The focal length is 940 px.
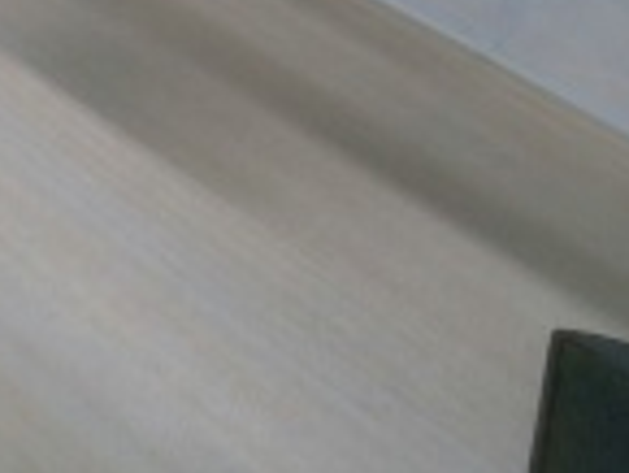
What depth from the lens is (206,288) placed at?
0.524 ft

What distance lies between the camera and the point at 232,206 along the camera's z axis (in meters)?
0.17

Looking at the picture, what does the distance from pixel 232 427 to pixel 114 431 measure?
0.02 meters

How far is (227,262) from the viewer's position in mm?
163

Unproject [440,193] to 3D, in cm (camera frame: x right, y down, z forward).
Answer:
(2.1, -0.7, 17.6)

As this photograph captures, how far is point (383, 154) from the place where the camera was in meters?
0.18

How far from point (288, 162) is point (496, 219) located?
0.122 feet

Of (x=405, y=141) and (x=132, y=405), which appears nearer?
(x=132, y=405)

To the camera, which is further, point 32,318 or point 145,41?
point 145,41

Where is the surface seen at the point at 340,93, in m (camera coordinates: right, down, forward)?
(0.004, -0.027, 0.185)

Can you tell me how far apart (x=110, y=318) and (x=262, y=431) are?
0.103 ft

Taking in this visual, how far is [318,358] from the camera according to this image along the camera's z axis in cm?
15.6

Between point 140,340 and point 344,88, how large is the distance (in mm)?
64

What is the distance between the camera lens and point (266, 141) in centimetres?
17.7

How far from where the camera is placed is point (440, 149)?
0.18m

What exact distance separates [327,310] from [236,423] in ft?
0.08

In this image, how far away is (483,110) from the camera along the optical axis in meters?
0.19

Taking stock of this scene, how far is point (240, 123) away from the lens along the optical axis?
0.18 meters

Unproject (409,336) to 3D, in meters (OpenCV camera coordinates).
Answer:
(0.015, 0.017, 0.161)
